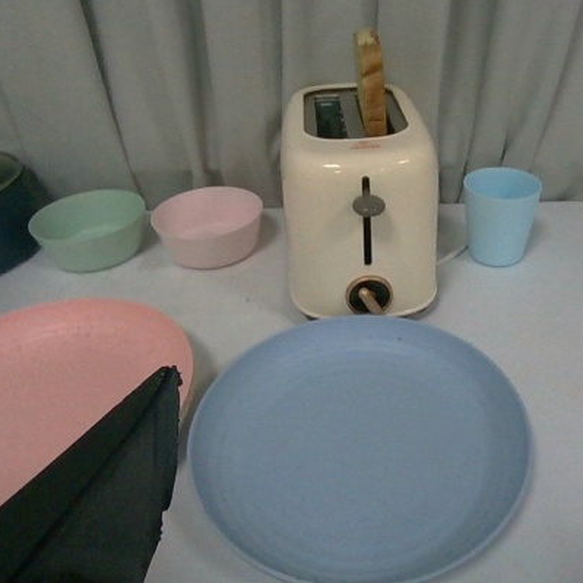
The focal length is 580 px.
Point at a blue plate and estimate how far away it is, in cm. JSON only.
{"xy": [361, 447], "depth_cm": 40.1}
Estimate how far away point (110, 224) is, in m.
0.68
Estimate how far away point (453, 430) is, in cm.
41.1
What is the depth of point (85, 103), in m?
0.63
